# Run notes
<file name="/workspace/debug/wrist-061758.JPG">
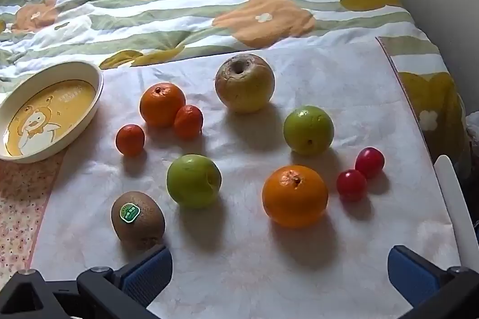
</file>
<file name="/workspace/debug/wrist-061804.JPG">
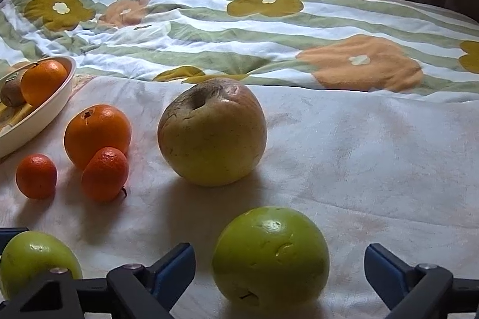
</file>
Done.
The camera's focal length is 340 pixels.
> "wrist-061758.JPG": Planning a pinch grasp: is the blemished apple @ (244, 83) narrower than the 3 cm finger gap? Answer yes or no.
No.
